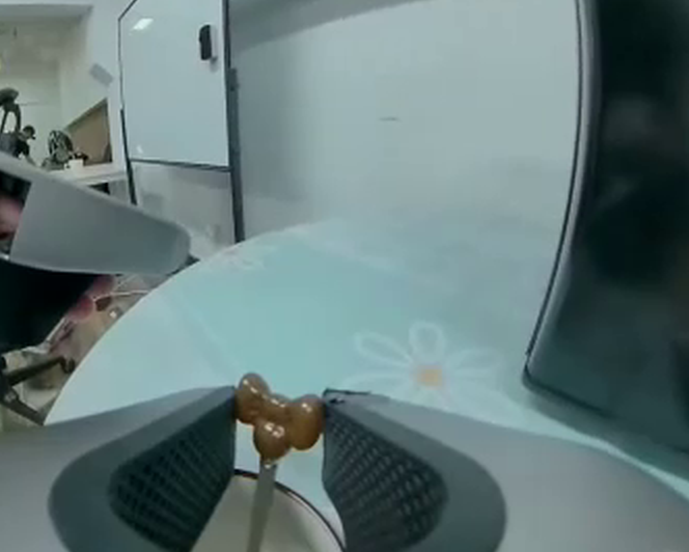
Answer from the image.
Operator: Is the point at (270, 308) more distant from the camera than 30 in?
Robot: No
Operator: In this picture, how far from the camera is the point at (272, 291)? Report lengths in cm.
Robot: Depth: 40 cm.
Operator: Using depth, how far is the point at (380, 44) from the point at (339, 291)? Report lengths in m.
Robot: Close to 0.79 m.
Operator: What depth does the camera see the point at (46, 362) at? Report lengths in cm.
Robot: 113 cm, roughly.
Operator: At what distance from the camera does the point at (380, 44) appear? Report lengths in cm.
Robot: The point at (380, 44) sits about 78 cm away.
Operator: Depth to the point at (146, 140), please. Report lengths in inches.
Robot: Maybe 51 in.
